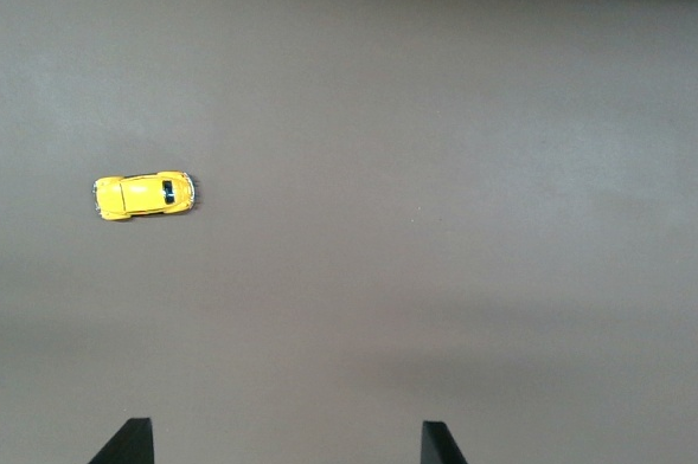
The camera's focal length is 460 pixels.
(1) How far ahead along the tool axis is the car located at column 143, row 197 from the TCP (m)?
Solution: 0.338
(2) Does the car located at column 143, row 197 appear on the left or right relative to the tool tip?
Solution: left
